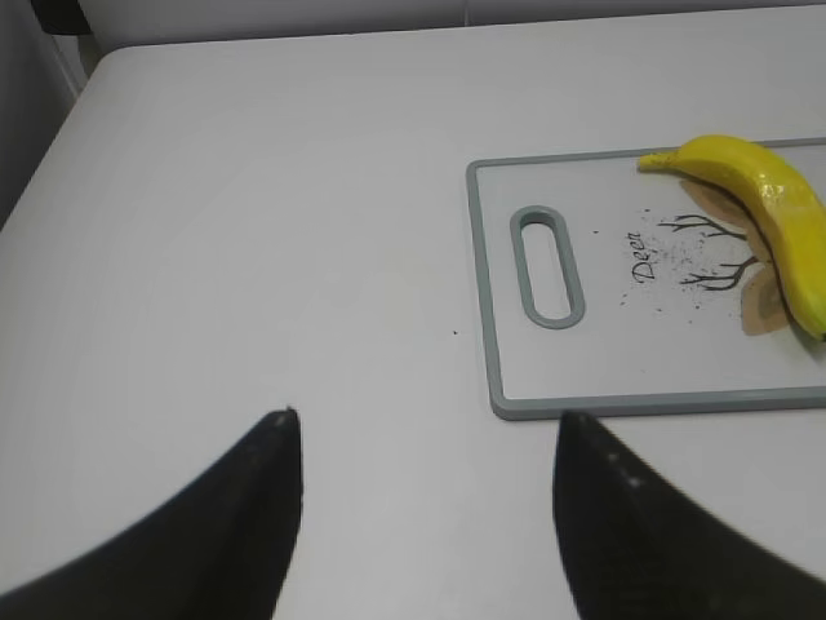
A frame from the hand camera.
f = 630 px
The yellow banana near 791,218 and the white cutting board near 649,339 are 12.5 centimeters apart.
